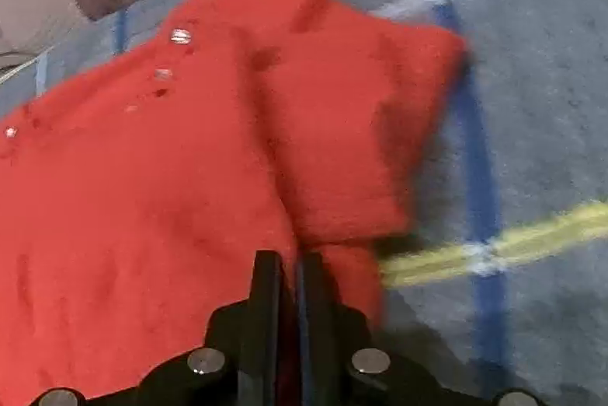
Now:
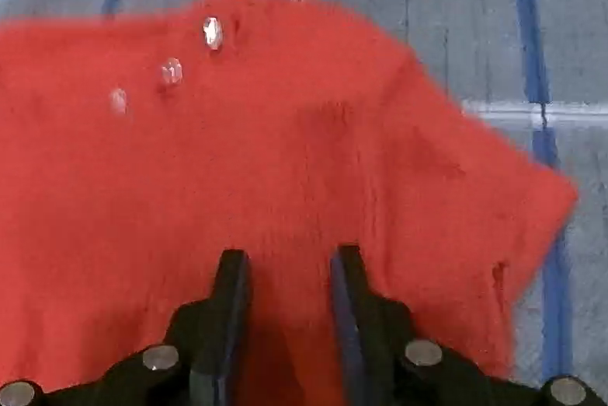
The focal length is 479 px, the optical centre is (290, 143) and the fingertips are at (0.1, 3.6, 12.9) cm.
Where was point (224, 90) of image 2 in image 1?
[194, 72]
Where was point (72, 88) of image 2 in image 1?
[101, 117]
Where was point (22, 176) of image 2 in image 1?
[76, 192]
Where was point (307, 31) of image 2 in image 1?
[244, 6]
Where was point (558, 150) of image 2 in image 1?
[459, 13]
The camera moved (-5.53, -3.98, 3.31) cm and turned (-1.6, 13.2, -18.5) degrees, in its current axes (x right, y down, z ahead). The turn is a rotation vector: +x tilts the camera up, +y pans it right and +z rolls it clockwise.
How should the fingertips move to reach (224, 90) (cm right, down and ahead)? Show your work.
Same point in image 1: (194, 72)
Lens distortion: small
Without the rotation = (194, 72) rotated by (1.6, -13.2, 18.5) degrees = (106, 5)
Parallax in x = 106 - 224 = -118 px
Pixels from centre = 106 - 290 = -184 px
Depth = (focal length * move right - pixels from centre * move ahead) / parallax = (479 * (-5.53) - (-184) * 3.31) / (-118) = (-2648.87 - (-609.04)) / (-118) = -2039.83 / (-118) = 17.3 cm
Right of the camera = (x - centre x) * depth / focal length = (224 - 290) * 17.3 / 479 = -2.4 cm
Down from the camera = (y - centre y) * depth / focal length = (90 - 143) * 17.3 / 479 = -1.9 cm
From the fingertips = (right, down, depth) - fingertips = (-2.4, -1.9, 17.3) - (0.1, 3.6, 12.9) = (-2.5, -5.5, 4.4) cm
Between the fingers? no
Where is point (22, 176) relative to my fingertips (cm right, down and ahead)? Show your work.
Same point in image 1: (76, 192)
Lens distortion: too large to triangulate
Depth: about 15.0 cm
Right of the camera: about -9.5 cm
Down from the camera: about 1.2 cm
From the fingertips = (right, down, depth) - fingertips = (-9.5, 1.2, 15.0) - (0.1, 3.6, 12.9) = (-9.6, -2.4, 2.1) cm
Between the fingers? no
